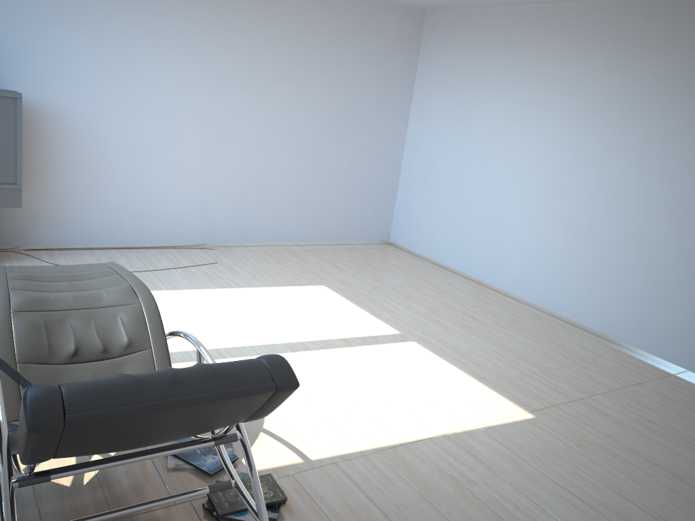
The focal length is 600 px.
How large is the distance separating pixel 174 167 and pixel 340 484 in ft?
14.0

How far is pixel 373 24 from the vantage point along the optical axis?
697 cm

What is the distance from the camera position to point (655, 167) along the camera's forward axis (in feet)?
16.6

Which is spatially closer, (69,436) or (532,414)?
(69,436)

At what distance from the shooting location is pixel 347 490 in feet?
9.27

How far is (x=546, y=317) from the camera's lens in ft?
19.3

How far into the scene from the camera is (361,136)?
732 cm

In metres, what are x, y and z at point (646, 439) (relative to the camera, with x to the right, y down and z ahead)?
(1.85, 1.11, 3.72)

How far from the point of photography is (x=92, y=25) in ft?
17.7

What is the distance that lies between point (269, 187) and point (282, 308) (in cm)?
218

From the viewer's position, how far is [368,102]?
724 cm

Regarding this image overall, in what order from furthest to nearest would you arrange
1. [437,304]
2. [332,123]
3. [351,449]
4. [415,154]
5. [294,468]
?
[415,154]
[332,123]
[437,304]
[351,449]
[294,468]

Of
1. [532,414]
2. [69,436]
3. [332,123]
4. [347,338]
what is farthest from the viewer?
[332,123]

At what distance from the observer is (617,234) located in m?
5.35

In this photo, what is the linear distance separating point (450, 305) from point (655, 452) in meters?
2.48

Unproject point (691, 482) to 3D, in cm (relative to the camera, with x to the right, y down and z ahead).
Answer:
(190, 122, 331)

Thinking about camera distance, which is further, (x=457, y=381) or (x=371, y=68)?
(x=371, y=68)

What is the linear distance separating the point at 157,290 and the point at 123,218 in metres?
1.33

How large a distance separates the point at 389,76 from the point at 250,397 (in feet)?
20.3

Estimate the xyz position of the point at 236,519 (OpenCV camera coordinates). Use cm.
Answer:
(-46, 107, 247)

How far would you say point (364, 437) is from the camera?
10.8 ft

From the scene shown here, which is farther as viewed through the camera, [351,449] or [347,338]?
[347,338]

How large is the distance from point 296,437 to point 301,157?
432cm
